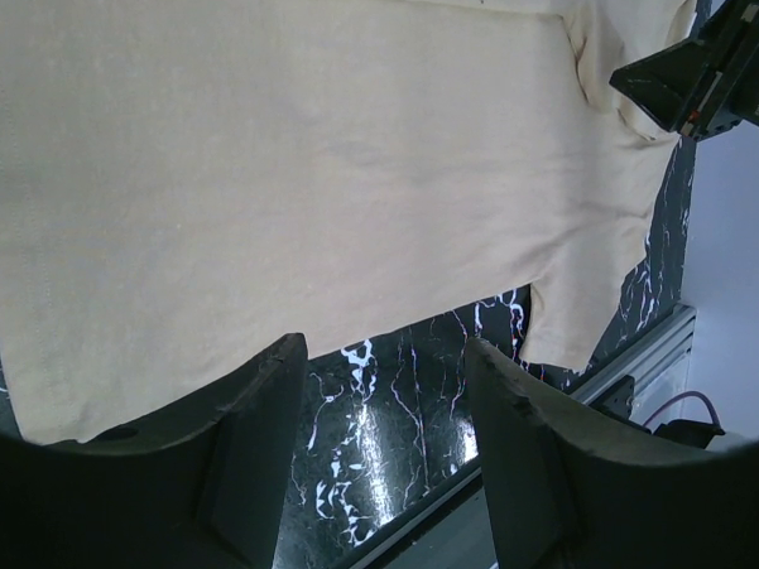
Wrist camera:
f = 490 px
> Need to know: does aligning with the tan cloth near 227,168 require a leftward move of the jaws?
Yes.
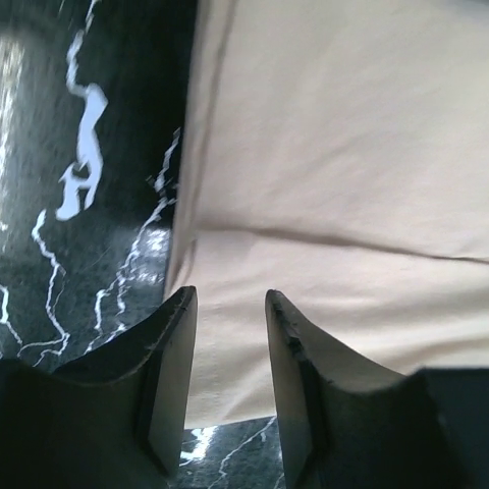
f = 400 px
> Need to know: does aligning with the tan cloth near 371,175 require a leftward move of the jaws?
No.
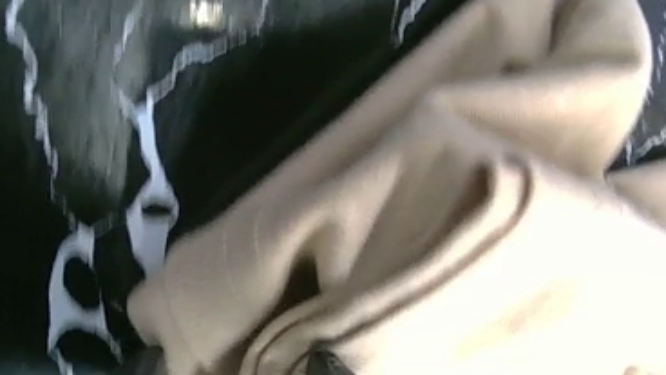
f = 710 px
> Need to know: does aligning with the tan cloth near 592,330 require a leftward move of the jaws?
No.
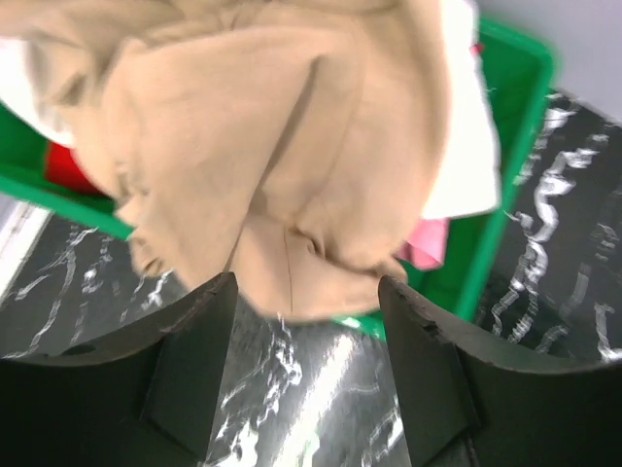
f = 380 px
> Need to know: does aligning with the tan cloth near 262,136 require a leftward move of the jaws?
Yes.
